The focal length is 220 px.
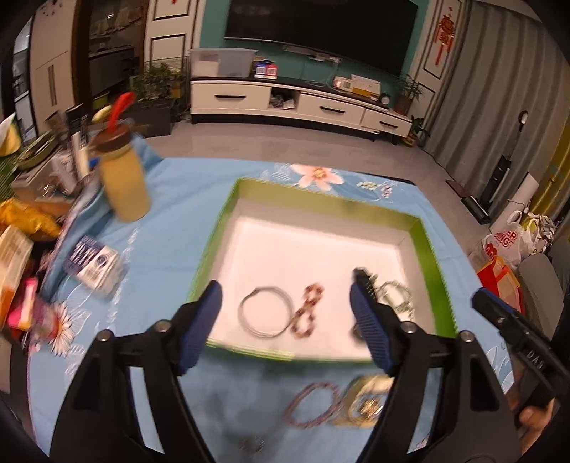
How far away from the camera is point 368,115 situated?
1.673 m

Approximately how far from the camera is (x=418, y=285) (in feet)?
0.851

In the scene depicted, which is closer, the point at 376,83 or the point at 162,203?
the point at 162,203

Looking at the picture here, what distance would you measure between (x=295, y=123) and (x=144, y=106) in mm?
1242

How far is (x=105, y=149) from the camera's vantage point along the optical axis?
0.625 feet

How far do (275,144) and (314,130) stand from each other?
0.515m

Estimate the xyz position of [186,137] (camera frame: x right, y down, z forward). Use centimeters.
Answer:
(-69.5, -62.7, 135.2)

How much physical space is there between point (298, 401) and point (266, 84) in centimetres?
171.4

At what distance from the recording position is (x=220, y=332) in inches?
8.03

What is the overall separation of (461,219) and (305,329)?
5.829 feet

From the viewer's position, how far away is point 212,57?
3.783ft

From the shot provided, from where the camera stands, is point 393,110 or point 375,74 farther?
point 393,110

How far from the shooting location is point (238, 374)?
17.8 cm

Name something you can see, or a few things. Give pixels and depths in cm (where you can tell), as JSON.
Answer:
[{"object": "purple bead bracelet", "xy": [312, 404]}, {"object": "green box", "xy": [432, 270], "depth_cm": 23.6}]

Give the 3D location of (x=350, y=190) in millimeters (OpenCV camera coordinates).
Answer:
(134, -73, 431)

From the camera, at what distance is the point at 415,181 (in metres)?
1.535

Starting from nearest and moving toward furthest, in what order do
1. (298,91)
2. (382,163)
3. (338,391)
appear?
(338,391) → (298,91) → (382,163)

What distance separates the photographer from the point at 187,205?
0.322 metres
